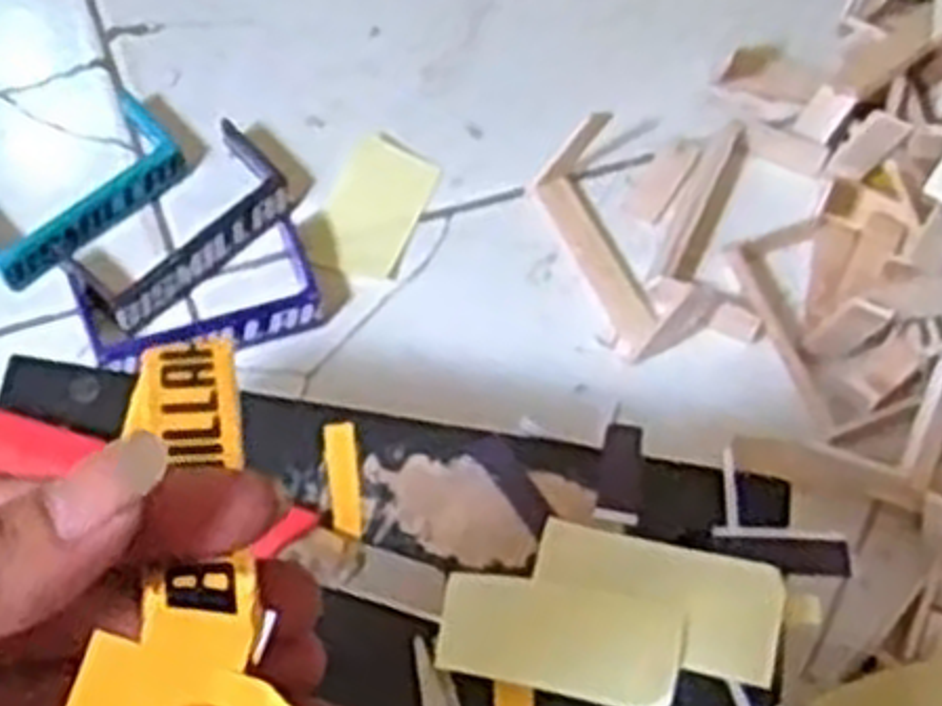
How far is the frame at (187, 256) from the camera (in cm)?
71.7
